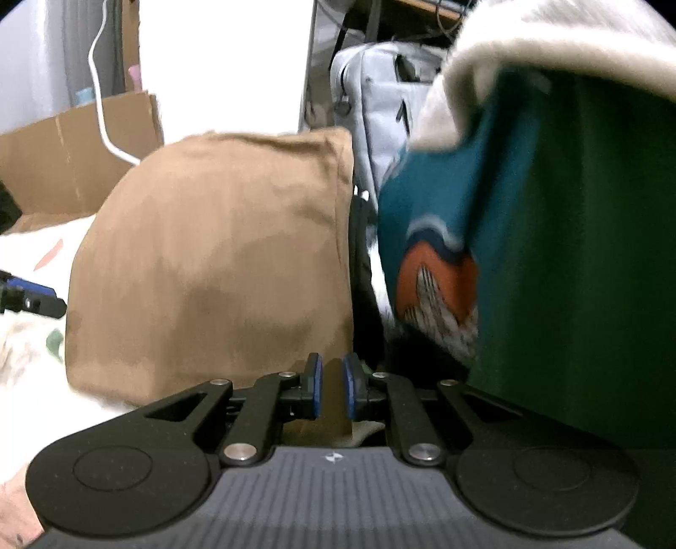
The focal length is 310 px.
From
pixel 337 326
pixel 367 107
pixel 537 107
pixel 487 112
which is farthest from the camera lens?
pixel 367 107

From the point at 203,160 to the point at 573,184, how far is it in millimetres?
334

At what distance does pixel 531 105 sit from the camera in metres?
0.083

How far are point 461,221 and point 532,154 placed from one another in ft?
0.180

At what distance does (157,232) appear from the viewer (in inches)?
8.92

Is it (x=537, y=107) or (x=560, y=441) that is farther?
(x=537, y=107)

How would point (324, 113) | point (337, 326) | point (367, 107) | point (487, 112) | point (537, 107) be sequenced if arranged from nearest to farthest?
point (537, 107) < point (487, 112) < point (337, 326) < point (367, 107) < point (324, 113)

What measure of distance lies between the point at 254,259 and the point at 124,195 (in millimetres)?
194

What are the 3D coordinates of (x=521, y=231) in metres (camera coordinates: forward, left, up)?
(0.095, -0.064, 0.019)

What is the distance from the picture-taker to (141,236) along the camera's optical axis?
0.228m

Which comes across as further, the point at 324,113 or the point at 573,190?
the point at 324,113

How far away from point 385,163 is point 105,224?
0.364 m

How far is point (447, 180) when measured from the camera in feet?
0.514

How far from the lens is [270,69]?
13.22 inches

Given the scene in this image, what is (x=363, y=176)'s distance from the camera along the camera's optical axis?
0.421 meters

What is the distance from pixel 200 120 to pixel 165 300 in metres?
0.308

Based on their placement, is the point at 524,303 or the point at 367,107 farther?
the point at 367,107

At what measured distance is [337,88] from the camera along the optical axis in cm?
37.0

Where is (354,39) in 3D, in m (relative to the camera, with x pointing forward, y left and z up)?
(0.681, -0.045, 0.690)

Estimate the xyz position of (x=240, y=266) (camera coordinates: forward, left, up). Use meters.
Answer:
(0.210, 0.068, 0.013)

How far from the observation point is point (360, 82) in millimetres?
357

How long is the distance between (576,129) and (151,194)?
0.320 meters

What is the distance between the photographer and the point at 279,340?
7.37 inches
